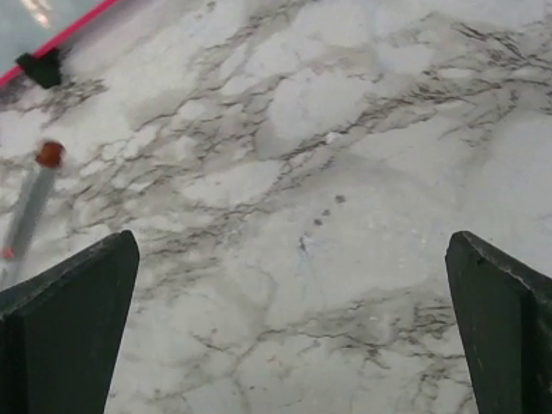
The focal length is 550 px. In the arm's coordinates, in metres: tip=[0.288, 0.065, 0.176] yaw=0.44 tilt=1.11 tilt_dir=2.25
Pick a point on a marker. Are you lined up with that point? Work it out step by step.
Marker: at (40, 182)
Where the gripper would land if it went straight down: (435, 258)
Offset right in the image ≈ -0.306 m
Offset up in the image ≈ 0.067 m
Image right, in the arm's axes = (cos(yaw), sin(yaw)) = (cos(0.44), sin(0.44)) = (0.905, 0.426)
Image up, in the arm's axes = (-sin(yaw), cos(yaw)) = (-0.426, 0.905)
Move = offset right · image right + offset up · image up = -0.306 · (0.905, 0.426) + 0.067 · (-0.426, 0.905) = (-0.305, -0.070) m
Goal = tip + move = (0.288, 0.065) + (-0.305, -0.070) = (-0.017, -0.005) m
Distance to move = √((-0.305)² + (-0.070)²) = 0.313 m
Lined up (within 0.02 m)? 0.313 ≥ 0.02, so no
